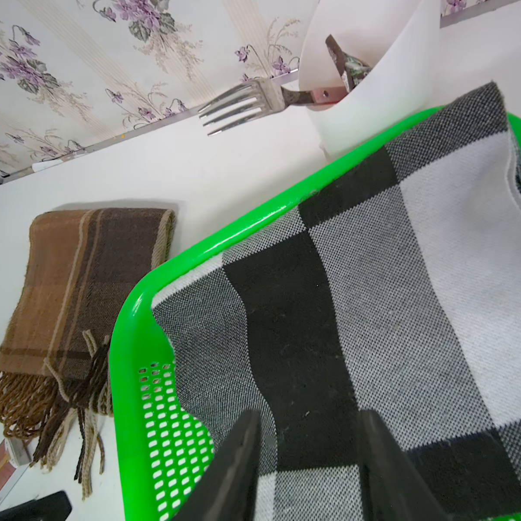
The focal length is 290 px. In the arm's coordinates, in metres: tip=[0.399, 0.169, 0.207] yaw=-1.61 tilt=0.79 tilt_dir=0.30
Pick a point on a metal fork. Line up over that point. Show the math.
Metal fork: at (267, 96)
Going straight down, the gripper lands at: (361, 382)
Offset right in the picture ≈ -0.048 m
Offset up in the picture ≈ 0.188 m
Picture right, in the arm's axes = (cos(yaw), sin(yaw)) = (cos(-1.61), sin(-1.61)) = (-0.039, -0.999)
Picture up, in the arm's axes = (-sin(yaw), cos(yaw)) = (0.999, -0.039)
Move = offset right × picture right + offset up × picture up = -0.048 × (-0.039, -0.999) + 0.188 × (0.999, -0.039) = (0.190, 0.041) m
Target = tip + move = (0.399, 0.169) + (0.190, 0.041) = (0.589, 0.210) m
Length of the move = √(0.190² + 0.041²) = 0.194 m
Lined up before the move (within 0.02 m)? 0.194 ≥ 0.02, so no
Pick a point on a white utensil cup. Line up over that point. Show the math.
White utensil cup: at (379, 81)
Going straight down, the gripper lands at: (361, 382)
Offset right in the picture ≈ 0.031 m
Offset up in the picture ≈ 0.179 m
Picture right, in the arm's axes = (cos(yaw), sin(yaw)) = (cos(-1.61), sin(-1.61)) = (-0.039, -0.999)
Picture up, in the arm's axes = (-sin(yaw), cos(yaw)) = (0.999, -0.039)
Move = offset right × picture right + offset up × picture up = 0.031 × (-0.039, -0.999) + 0.179 × (0.999, -0.039) = (0.178, -0.038) m
Target = tip + move = (0.399, 0.169) + (0.178, -0.038) = (0.577, 0.131) m
Length of the move = √(0.178² + (-0.038)²) = 0.182 m
Lined up before the move (within 0.02 m)? 0.182 ≥ 0.02, so no
